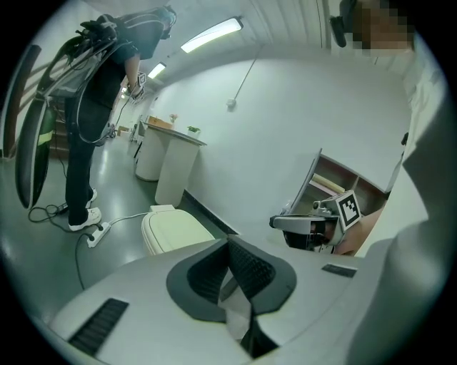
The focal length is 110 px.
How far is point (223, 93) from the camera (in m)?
1.238
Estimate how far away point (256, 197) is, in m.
0.972
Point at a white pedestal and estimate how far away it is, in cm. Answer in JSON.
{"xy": [181, 154], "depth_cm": 96.3}
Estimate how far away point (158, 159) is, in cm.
133.0
